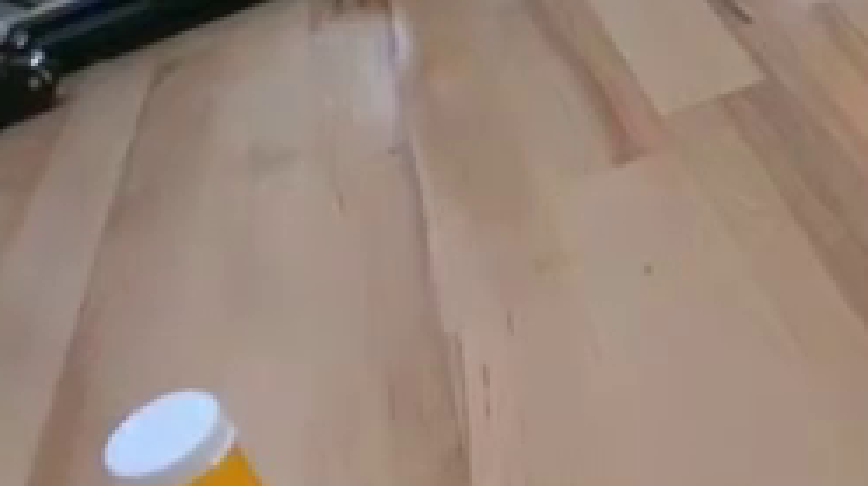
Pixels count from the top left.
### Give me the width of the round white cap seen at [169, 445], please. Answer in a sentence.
The span of the round white cap seen at [169, 445] from edge to edge is 2.6 cm.

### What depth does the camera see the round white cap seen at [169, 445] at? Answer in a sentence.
The round white cap seen at [169, 445] is at a depth of 23.7 cm.

